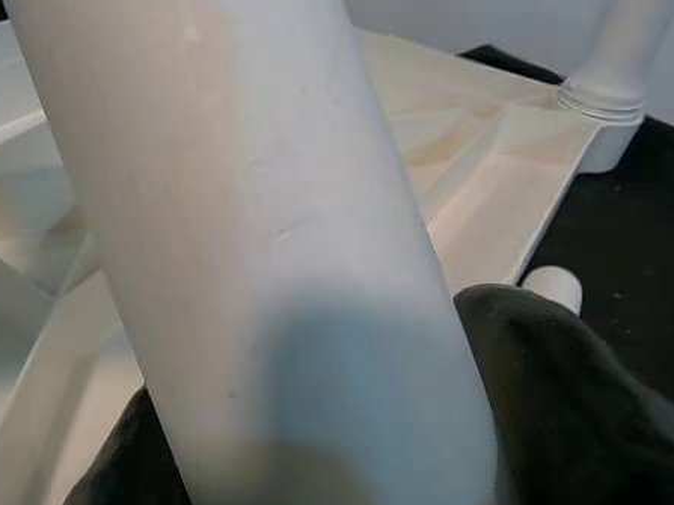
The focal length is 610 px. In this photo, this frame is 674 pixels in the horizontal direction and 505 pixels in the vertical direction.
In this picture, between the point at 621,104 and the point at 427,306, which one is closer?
the point at 427,306

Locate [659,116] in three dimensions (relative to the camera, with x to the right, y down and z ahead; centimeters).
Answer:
(22.7, -9.5, 44.7)

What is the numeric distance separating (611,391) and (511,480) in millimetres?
14

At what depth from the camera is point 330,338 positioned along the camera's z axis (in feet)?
0.189

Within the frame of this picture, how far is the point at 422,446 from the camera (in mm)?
60

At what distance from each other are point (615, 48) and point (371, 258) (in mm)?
449

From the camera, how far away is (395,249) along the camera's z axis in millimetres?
64

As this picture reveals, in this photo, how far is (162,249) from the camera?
0.194 ft

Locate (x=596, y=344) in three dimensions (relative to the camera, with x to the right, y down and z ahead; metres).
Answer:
(0.030, 0.011, 0.073)

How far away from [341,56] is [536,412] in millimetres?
43

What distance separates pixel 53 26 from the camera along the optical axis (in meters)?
0.059

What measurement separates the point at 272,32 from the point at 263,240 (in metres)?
0.020

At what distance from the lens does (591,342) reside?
0.239 ft

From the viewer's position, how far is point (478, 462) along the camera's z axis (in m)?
0.064

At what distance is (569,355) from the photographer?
6.8cm

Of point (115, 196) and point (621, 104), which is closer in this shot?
point (115, 196)

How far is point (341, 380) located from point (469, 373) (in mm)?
18

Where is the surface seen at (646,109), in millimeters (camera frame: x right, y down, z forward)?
(218, -101, 448)

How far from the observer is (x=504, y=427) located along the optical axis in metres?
0.070

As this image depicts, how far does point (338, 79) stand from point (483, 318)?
0.035m
